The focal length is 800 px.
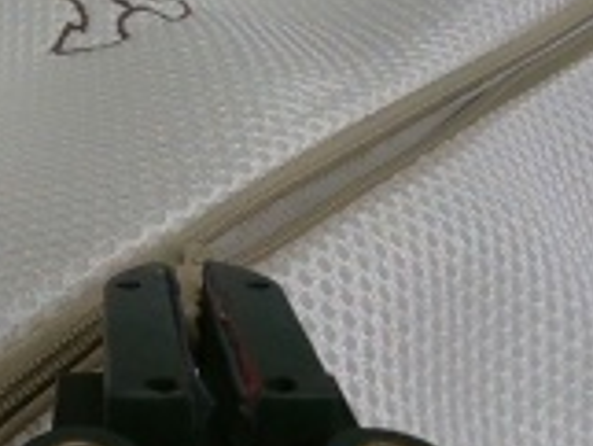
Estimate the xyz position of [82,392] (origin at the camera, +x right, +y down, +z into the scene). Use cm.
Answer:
(-2.4, 1.9, 8.8)

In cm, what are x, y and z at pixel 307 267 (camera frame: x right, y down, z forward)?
(0.2, 0.9, 16.6)

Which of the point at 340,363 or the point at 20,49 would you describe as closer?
the point at 340,363

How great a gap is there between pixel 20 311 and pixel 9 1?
0.460 ft

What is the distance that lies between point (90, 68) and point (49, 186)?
57 mm

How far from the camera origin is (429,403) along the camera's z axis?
0.560 ft

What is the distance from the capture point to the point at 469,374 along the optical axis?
0.179 metres

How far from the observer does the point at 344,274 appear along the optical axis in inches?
6.67

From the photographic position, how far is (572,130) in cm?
23.0

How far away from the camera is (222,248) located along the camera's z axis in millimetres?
167

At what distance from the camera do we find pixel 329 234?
0.173 metres

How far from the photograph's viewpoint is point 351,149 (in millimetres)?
192

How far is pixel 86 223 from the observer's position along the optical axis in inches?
6.64

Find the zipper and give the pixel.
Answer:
(469,68)

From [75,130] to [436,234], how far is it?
3.65 inches

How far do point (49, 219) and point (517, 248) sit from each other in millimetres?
106
